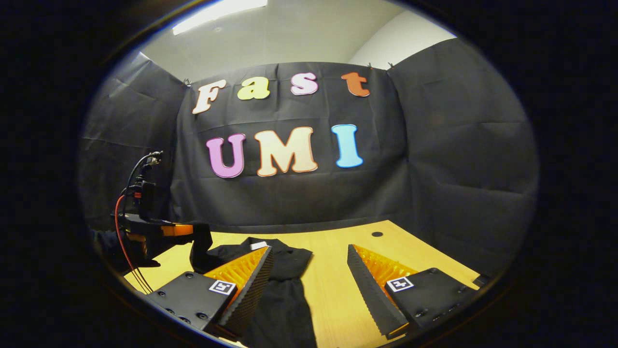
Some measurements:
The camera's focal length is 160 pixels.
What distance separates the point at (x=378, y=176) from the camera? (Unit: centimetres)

95.6 cm

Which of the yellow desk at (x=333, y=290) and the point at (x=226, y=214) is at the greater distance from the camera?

The point at (x=226, y=214)

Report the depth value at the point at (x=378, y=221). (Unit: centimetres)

100.3 cm

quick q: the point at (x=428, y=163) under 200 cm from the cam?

Yes

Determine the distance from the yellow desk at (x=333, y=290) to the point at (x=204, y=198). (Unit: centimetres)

97.0 cm

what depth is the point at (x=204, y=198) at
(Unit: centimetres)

90.8 cm

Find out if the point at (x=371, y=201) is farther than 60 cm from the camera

Yes

